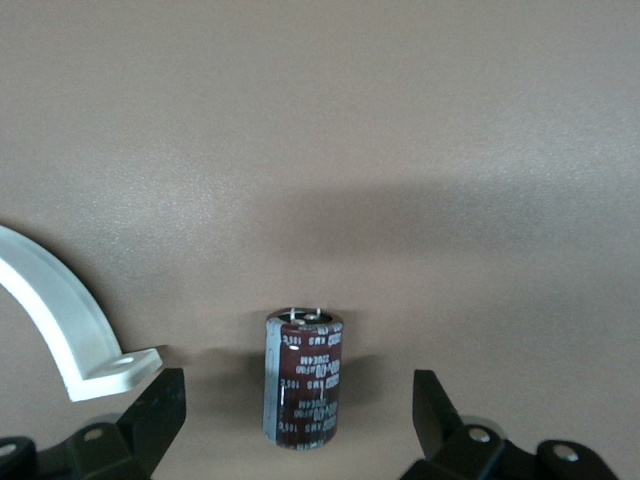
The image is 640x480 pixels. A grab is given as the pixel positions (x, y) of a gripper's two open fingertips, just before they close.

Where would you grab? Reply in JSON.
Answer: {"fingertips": [[241, 359], [364, 366]]}

